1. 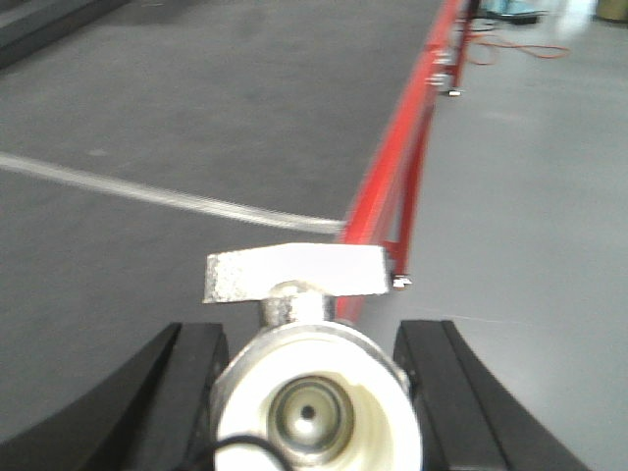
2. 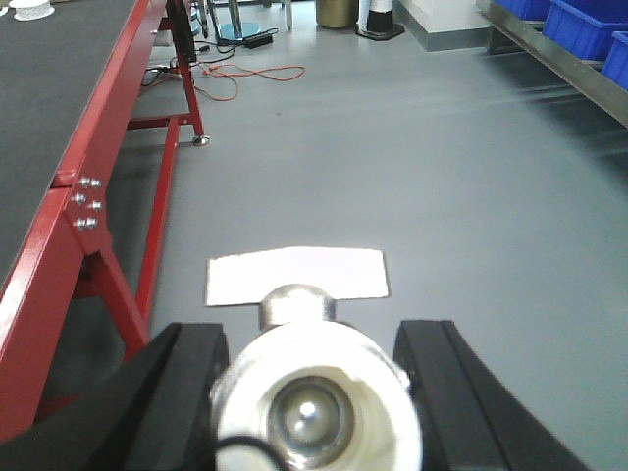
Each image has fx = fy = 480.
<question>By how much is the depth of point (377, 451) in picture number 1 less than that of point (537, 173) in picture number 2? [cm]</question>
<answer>193.0 centimetres</answer>
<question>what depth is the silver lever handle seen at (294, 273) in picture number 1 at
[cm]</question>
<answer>~13.1 centimetres</answer>
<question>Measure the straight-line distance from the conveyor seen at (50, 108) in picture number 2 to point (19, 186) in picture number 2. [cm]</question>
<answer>~22.3 centimetres</answer>
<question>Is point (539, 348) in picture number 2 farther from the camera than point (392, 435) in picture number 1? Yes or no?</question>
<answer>yes</answer>
